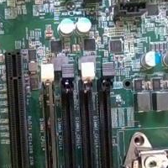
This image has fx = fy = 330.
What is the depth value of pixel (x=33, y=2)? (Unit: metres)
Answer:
0.192 metres
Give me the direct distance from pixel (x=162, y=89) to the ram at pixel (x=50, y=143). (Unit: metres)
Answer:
0.071 metres
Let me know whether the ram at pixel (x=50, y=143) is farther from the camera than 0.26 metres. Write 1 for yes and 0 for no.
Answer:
0
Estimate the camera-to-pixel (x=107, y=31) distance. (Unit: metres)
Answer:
0.196 metres
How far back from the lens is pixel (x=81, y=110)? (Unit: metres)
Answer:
0.188 metres
